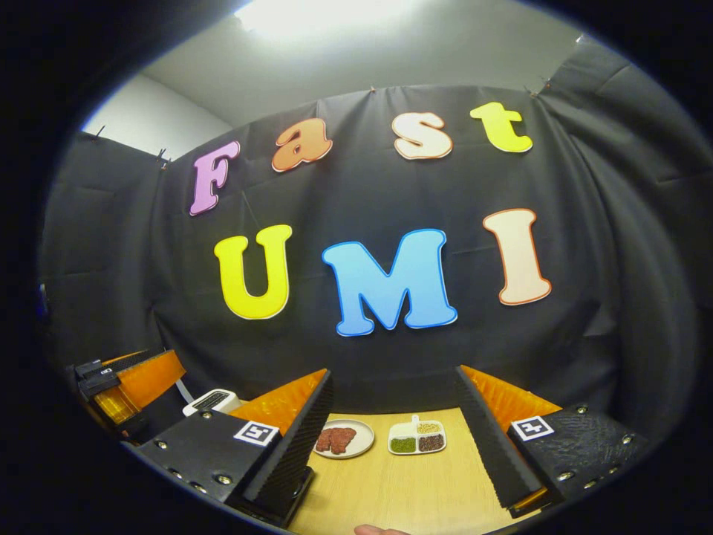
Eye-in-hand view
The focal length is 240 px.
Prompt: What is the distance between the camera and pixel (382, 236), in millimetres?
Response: Approximately 670 mm.

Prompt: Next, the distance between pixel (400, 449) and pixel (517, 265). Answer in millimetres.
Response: Around 683 mm.

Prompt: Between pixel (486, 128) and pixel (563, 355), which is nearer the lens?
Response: That's pixel (563, 355).

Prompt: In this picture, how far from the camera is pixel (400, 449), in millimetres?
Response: Roughly 462 mm.

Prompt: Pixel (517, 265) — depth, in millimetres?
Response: Pixel (517, 265) sits about 557 mm away.

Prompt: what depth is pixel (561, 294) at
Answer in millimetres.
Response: 515 mm or so.

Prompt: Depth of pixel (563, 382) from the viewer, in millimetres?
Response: Depth: 495 mm.

